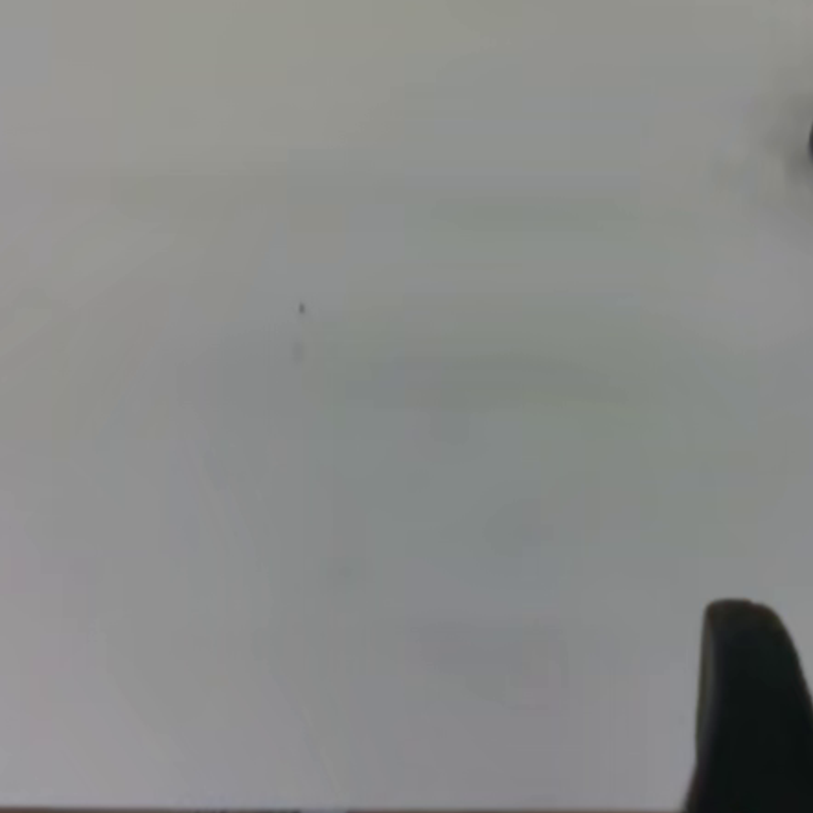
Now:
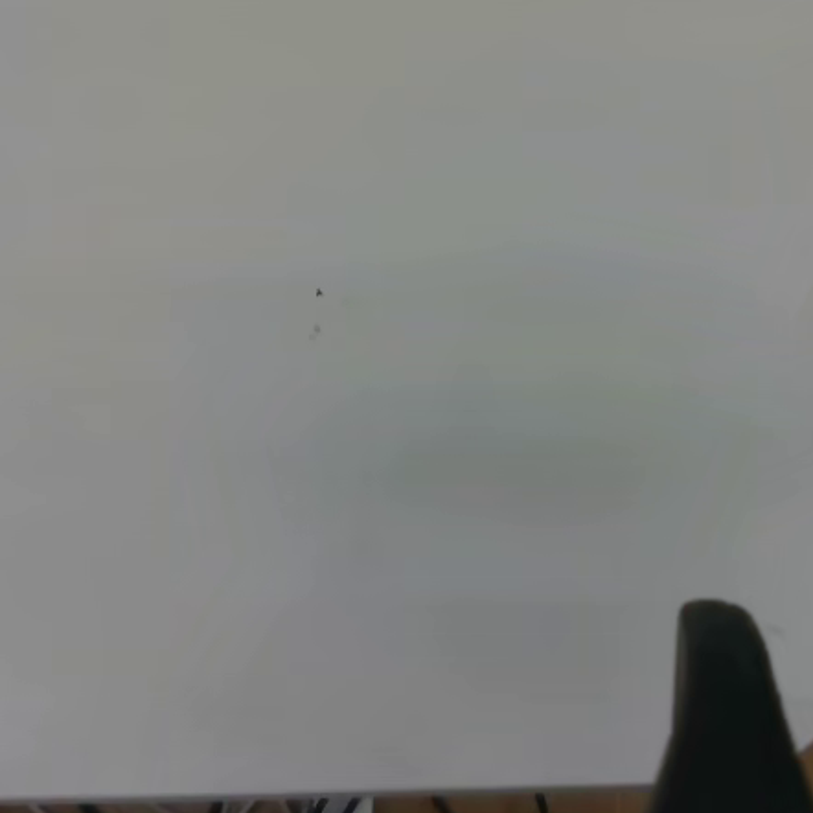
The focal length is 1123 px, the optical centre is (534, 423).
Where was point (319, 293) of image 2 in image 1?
[301, 309]
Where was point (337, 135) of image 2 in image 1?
[325, 146]
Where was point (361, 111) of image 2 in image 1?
[350, 122]
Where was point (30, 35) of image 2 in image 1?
[16, 26]
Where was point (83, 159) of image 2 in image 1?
[67, 159]
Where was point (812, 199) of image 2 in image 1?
[796, 236]
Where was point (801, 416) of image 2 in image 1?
[773, 458]
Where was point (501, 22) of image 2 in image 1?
[495, 36]
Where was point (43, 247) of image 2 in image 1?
[24, 249]
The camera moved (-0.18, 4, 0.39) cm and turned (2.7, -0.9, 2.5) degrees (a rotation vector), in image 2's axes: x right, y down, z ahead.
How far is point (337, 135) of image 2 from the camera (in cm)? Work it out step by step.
Match in image 1: (325, 146)
Lens distortion: small
With the camera's turn undone = (325, 146) rotated by (-2.7, 0.9, -2.5) degrees = (335, 211)
Shift in y = 211 − 135 = 76 px
Pixels from centre = 211 − 423 = -212 px
Depth = (focal length × move down − pixels from centre × move ahead) ÷ shift = (1123 × 4 − (-212) × 0.39) ÷ 76 = (4492 − (-82.68)) ÷ 76 = 4574.68 ÷ 76 = 60.2 cm
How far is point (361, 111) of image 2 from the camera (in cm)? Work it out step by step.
Match in image 1: (350, 122)
Lens distortion: small
With the camera's turn undone = (350, 122) rotated by (-2.7, 0.9, -2.5) degrees = (358, 186)
Shift in y = 186 − 111 = 75 px
Pixels from centre = 186 − 423 = -237 px
Depth = (focal length × move down − pixels from centre × move ahead) ÷ shift = (1123 × 4 − (-237) × 0.39) ÷ 75 = (4492 − (-92.43)) ÷ 75 = 4584.43 ÷ 75 = 61.1 cm
